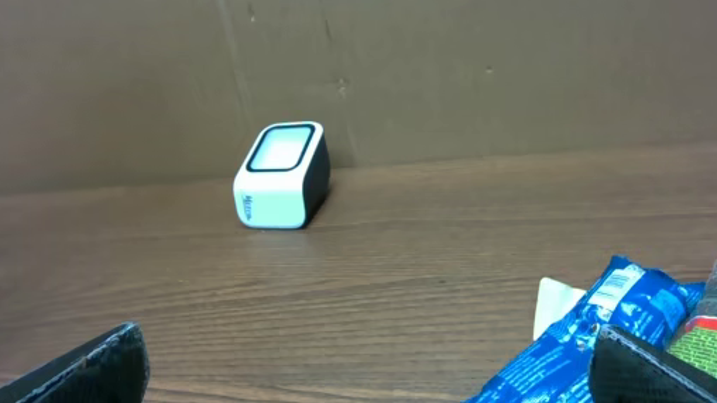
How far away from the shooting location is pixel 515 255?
1.361 ft

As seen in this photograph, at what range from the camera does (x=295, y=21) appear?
591mm

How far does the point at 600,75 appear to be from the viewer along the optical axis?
0.54 m

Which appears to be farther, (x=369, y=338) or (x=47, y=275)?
(x=47, y=275)

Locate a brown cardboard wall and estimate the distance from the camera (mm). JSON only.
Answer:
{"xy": [483, 28], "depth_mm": 546}

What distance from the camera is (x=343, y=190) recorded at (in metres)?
0.60

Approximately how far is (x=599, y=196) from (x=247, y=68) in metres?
0.47

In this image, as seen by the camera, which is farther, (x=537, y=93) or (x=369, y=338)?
(x=537, y=93)

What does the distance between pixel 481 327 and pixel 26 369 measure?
0.38 m

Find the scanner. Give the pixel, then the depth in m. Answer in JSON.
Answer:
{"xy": [282, 178], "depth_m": 0.515}

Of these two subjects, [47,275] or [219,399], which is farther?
[47,275]

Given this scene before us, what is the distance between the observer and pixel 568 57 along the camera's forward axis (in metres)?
0.54

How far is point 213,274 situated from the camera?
47.6cm

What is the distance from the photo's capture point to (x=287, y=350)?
361 mm

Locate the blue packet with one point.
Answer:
(583, 354)

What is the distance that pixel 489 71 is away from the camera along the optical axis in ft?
1.86

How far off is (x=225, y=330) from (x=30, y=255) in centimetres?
36.3

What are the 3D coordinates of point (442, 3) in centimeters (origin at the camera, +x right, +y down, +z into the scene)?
(10.2, -24.0, 54.1)

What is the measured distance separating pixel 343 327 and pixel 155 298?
0.671 ft

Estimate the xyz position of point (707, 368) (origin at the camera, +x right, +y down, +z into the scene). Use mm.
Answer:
(166, 80, 217)
